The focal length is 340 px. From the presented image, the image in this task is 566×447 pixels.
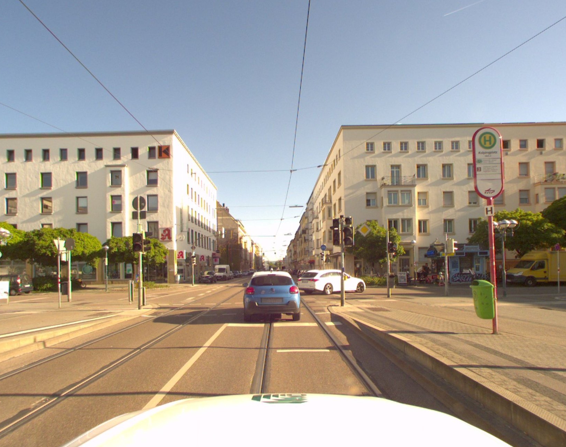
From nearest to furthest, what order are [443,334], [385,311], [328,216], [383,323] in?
[443,334]
[383,323]
[385,311]
[328,216]

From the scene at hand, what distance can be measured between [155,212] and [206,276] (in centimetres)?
975

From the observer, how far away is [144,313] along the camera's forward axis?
11806 mm

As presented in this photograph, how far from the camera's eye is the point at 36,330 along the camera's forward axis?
23.9 ft

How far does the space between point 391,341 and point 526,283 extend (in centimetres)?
2661

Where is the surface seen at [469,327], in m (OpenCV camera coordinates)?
(4.04, 2.25, 7.18)

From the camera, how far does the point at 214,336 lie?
7.34 m

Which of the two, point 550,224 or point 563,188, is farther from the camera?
point 563,188

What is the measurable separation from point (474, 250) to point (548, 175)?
2054 centimetres

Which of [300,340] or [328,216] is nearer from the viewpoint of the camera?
[300,340]

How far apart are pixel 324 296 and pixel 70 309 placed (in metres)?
12.1

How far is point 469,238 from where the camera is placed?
3303 cm

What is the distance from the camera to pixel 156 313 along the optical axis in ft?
39.2

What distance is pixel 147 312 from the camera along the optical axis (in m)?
12.1

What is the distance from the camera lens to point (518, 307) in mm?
12214

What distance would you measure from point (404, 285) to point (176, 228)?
26.4 metres

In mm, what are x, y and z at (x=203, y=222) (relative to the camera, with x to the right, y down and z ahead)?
(-13125, -66, 55585)

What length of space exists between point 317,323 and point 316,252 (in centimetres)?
5406

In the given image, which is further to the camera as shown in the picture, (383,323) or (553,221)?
(553,221)

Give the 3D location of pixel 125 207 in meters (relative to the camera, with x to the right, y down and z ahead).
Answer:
(-18.42, -1.73, 39.13)

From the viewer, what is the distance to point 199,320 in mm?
10044

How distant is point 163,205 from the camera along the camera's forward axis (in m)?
39.6

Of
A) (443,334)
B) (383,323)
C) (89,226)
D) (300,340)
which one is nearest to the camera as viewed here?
(443,334)
